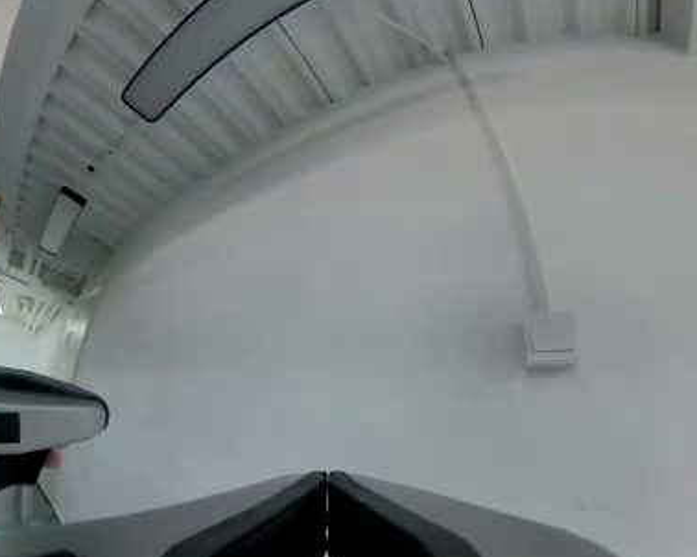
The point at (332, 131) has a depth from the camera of 110.5 centimetres.
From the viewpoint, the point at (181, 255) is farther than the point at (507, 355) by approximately 85.8 centimetres.
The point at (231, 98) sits 129.0 centimetres from the camera.
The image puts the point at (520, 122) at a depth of 68.2 centimetres.
